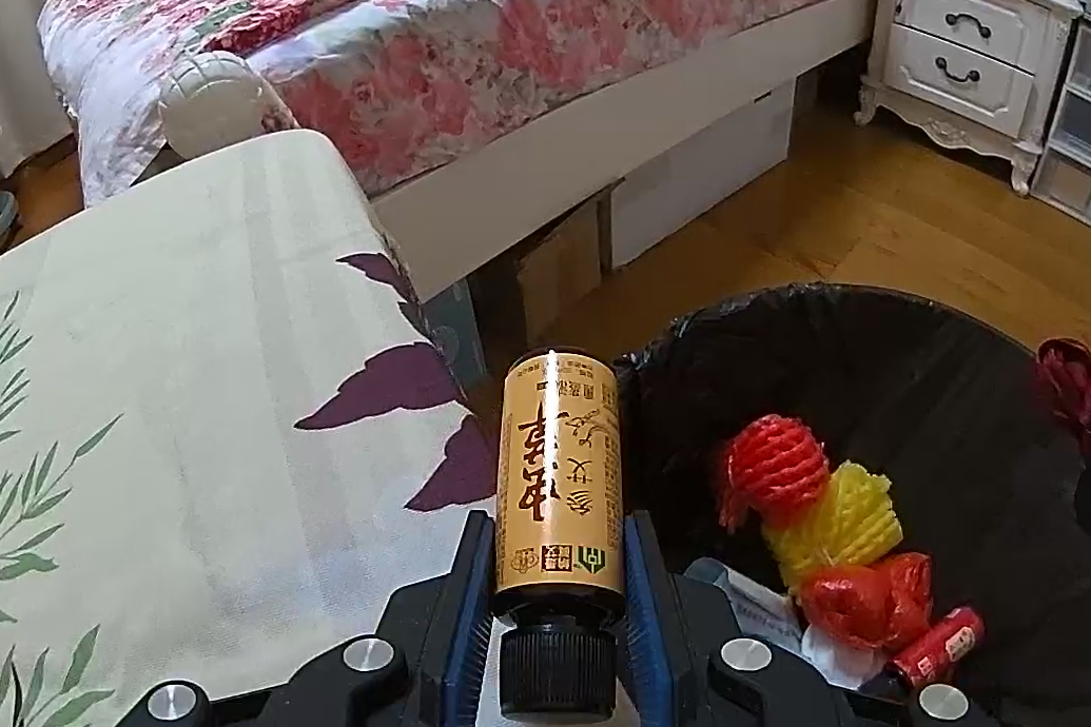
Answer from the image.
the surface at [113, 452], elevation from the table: 0.0 centimeters.
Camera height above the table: 14.0 centimeters.
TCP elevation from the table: 2.1 centimeters.
